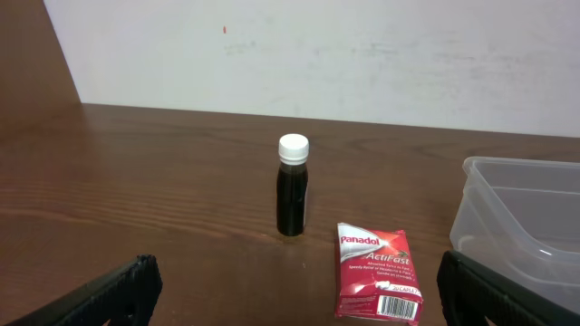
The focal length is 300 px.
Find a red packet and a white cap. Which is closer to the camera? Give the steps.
Red packet: at (379, 293), depth ≈ 24.1 cm
White cap: at (293, 149), depth ≈ 28.4 cm
Depths: 24.1 < 28.4
Closer to the camera: red packet
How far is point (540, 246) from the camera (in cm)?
19.8
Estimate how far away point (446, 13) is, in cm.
48.8
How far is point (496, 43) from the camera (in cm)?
50.4
